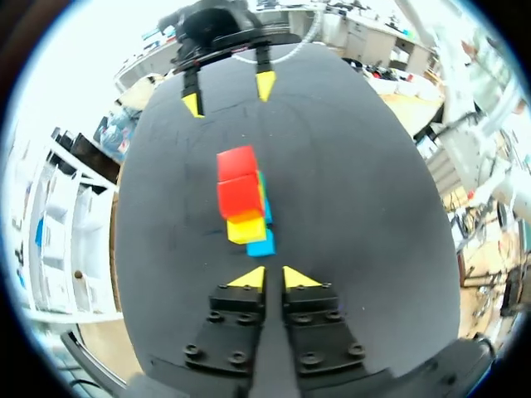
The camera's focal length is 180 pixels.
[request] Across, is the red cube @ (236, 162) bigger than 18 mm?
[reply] yes
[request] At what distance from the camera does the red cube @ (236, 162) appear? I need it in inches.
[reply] approximately 5.7 in
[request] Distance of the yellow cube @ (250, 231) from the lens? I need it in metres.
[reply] approximately 0.152 m
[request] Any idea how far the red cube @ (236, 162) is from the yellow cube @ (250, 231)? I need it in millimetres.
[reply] approximately 62 mm
